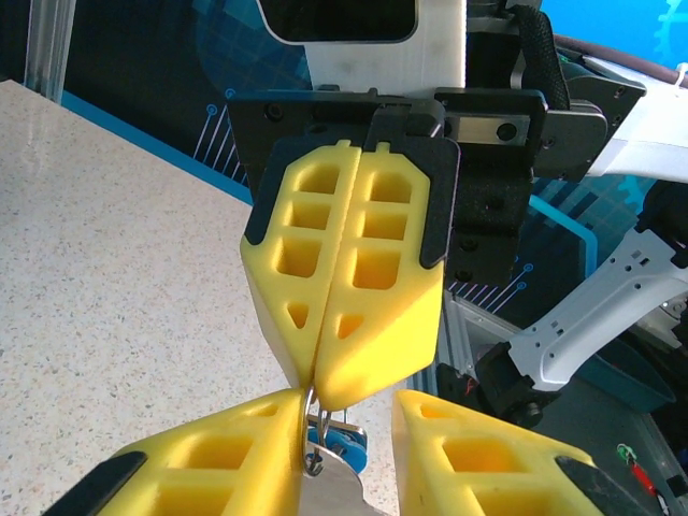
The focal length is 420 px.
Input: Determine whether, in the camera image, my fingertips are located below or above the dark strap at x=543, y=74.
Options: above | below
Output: below
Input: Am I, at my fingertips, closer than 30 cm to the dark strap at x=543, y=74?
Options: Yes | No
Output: Yes
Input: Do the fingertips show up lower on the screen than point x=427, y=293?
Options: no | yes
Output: yes
